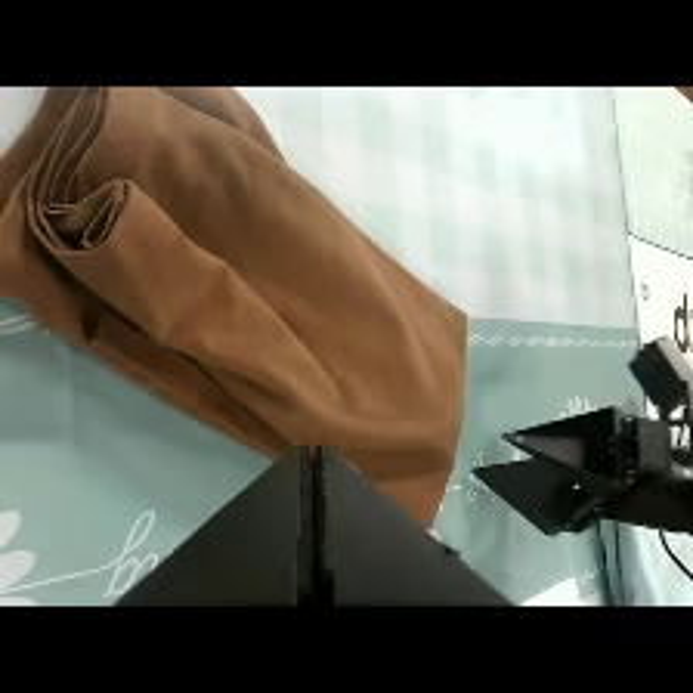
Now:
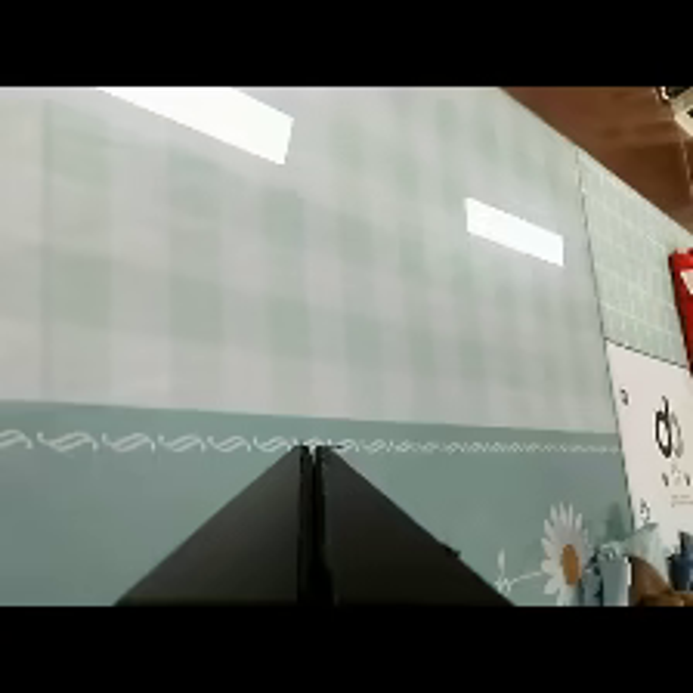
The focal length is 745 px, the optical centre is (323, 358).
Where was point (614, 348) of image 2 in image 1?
[636, 243]
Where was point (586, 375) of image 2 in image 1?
[608, 270]
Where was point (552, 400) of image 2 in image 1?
[573, 295]
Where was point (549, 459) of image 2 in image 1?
[568, 353]
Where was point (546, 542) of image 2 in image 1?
hidden
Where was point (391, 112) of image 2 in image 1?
out of view
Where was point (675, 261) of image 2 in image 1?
out of view
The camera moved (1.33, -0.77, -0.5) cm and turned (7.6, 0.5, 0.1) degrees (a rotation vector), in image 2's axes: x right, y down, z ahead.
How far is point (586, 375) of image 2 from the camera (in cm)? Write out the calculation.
Match in image 1: (608, 270)
Lens distortion: small
Without the rotation = (608, 270) rotated by (-7.6, -0.5, -0.1) degrees = (599, 369)
Parallax in x = 599 - 586 = 13 px
Pixels from centre = 599 - 323 = 276 px
Depth = (focal length * move right - pixels from centre * move ahead) / parallax = (745 * 1.33 - 276 * (-0.5)) / 13 = (990.85 - (-138)) / 13 = 1128.85 / 13 = 86.8 cm
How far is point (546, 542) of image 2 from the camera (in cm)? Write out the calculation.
Match in image 1: hidden, so can't triangulate
Depth by eye ~ 70.7 cm
